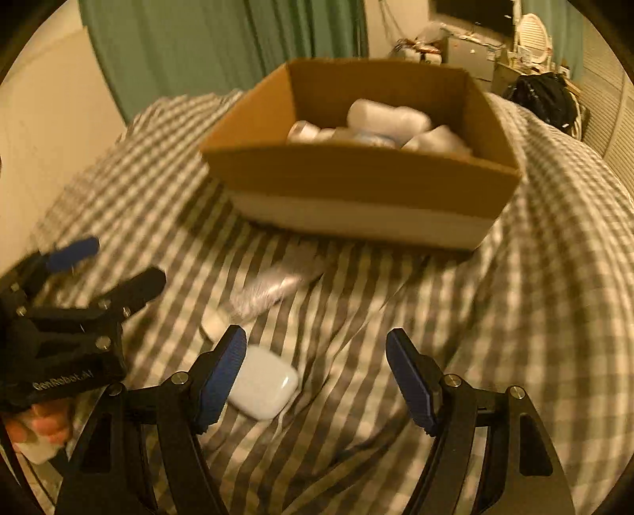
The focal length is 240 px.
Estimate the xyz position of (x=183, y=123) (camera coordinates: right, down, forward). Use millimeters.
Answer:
(-196, -212, 275)

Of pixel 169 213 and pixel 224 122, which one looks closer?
pixel 224 122

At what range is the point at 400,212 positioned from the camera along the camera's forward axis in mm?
153

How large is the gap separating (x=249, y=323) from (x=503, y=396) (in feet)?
0.58

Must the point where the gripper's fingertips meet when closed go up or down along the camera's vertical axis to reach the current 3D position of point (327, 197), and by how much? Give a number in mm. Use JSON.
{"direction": "up", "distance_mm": 83}

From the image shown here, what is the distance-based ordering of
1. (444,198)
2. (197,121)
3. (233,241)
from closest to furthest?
(444,198)
(233,241)
(197,121)

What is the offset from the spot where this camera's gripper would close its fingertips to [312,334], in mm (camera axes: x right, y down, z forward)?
(-5, 15, 52)

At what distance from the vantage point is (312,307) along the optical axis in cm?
19.2

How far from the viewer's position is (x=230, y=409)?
0.15 metres

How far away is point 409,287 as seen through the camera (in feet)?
0.62

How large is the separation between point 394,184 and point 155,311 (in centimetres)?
19.7

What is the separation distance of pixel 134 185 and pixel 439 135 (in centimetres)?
32.2

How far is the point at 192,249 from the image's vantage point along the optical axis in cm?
21.1

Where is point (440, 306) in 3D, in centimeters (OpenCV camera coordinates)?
(9.7, 3.2, 17.4)

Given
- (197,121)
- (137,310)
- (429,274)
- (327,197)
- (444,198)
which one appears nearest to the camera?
(137,310)

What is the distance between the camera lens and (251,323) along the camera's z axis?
188 mm

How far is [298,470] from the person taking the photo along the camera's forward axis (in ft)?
0.37

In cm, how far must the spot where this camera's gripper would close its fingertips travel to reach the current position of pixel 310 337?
5.4

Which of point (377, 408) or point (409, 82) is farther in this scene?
point (409, 82)

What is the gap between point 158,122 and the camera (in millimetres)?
239

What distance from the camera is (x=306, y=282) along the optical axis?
203mm

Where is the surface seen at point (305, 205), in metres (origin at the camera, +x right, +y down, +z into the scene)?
(-0.008, -0.044, 0.171)

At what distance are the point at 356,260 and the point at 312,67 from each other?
232 millimetres

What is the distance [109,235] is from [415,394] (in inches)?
11.10

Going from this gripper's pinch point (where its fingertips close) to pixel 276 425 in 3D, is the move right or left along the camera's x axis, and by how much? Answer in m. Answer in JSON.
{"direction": "left", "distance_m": 0.029}

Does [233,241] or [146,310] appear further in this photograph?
[233,241]

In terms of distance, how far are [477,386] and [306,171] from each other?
160 millimetres
